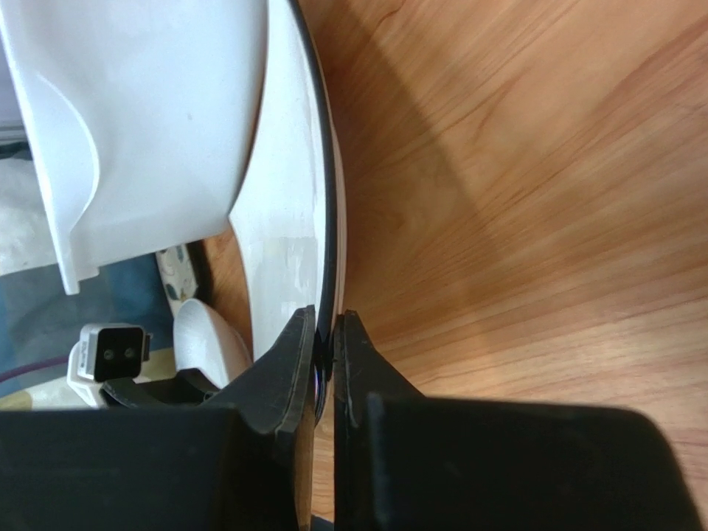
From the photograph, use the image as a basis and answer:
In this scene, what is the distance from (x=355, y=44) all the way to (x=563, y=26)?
0.366 ft

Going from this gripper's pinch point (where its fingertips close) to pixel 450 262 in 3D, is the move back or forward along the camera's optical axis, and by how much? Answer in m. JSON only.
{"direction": "forward", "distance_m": 0.053}

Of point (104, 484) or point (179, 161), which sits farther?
point (179, 161)

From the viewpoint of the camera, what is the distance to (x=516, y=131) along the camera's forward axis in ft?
0.533

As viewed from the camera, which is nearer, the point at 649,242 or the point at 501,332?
the point at 649,242

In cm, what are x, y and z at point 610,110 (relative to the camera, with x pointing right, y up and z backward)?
(7.1, 4.3, -13.6)

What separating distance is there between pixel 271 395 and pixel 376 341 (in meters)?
0.186

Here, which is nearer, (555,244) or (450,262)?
(555,244)

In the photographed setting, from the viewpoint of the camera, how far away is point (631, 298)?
0.141 m

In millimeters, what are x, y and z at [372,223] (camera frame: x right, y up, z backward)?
(9, 21, -246)

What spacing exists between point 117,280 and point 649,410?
27.38 inches

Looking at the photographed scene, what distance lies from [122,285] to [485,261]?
64.0cm

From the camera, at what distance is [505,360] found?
0.613 ft

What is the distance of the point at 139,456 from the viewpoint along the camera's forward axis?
0.031m

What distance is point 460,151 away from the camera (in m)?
0.185

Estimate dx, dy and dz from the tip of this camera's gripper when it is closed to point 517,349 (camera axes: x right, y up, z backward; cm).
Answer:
(7.1, -1.4, -3.2)

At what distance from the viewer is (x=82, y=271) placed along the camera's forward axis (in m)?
0.353

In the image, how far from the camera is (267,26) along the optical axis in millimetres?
288

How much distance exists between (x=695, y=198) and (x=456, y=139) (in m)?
0.083

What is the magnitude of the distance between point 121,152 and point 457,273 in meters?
0.225

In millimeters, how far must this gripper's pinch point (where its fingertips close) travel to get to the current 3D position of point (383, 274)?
100

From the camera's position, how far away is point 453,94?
18.3 cm

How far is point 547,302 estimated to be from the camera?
0.166m

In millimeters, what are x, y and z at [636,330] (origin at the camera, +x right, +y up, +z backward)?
(81, -19, -142)

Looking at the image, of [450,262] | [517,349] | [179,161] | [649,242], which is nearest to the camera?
[649,242]

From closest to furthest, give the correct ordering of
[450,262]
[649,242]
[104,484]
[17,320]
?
1. [104,484]
2. [649,242]
3. [450,262]
4. [17,320]

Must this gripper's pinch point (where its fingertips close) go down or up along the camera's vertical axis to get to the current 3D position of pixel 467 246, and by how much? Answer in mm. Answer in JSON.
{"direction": "up", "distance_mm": 24}
